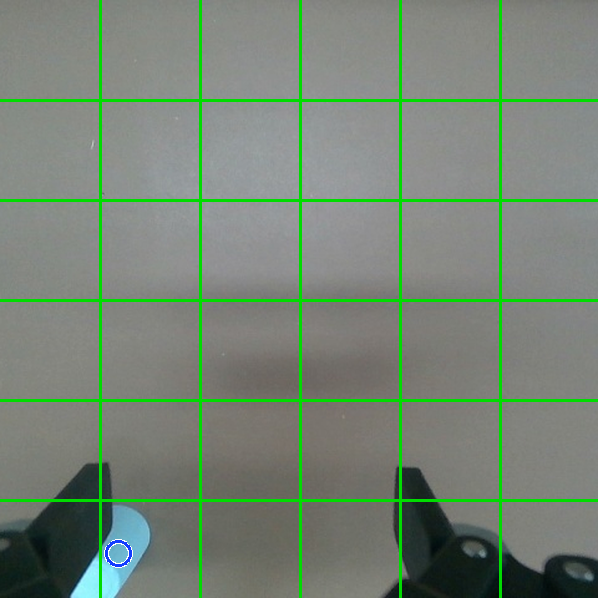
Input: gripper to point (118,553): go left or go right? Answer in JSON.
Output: {"value": "left"}
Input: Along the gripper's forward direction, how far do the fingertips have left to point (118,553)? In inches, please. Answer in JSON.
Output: {"value_in": 12.1}
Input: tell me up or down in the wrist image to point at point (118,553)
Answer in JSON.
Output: {"value": "down"}
